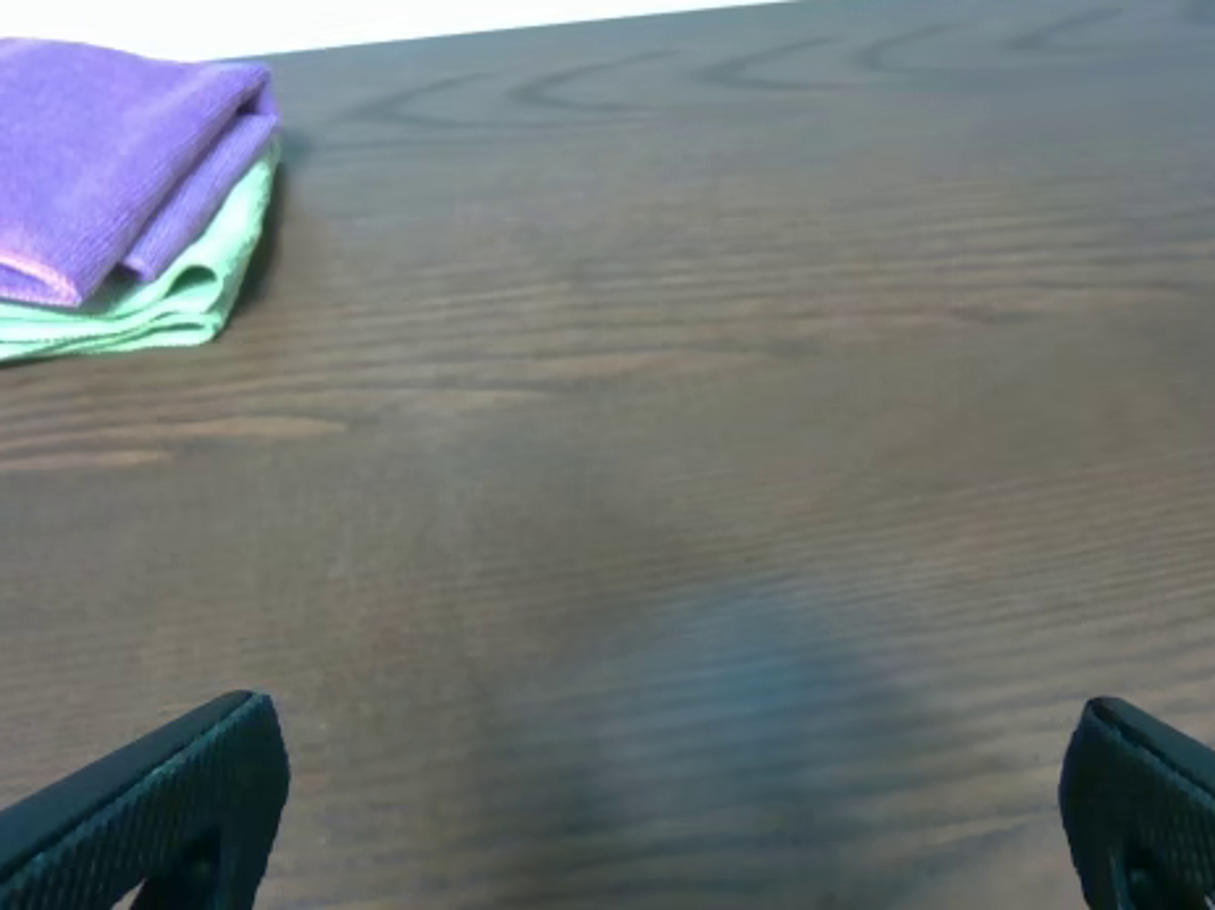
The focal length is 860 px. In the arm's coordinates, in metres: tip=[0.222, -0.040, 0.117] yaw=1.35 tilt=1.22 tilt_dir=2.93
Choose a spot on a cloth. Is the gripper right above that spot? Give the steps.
Cloth: pixel (51, 171)
Spot straight below the gripper: below the picture
Offset right in the picture ≈ -0.239 m
Offset up in the picture ≈ 0.257 m
Picture right, in the arm's axes = (cos(yaw), sin(yaw)) = (cos(1.35), sin(1.35)) = (0.219, 0.976)
Picture up, in the arm's axes = (-sin(yaw), cos(yaw)) = (-0.976, 0.219)
Move = offset right × picture right + offset up × picture up = -0.239 × (0.219, 0.976) + 0.257 × (-0.976, 0.219) = (-0.303, -0.177) m
Goal = tip + move = (0.222, -0.040) + (-0.303, -0.177) = (-0.081, -0.217) m
Distance to move = √((-0.303)² + (-0.177)²) = 0.351 m
Lined up (within 0.02 m)? 0.351 ≥ 0.02, so no
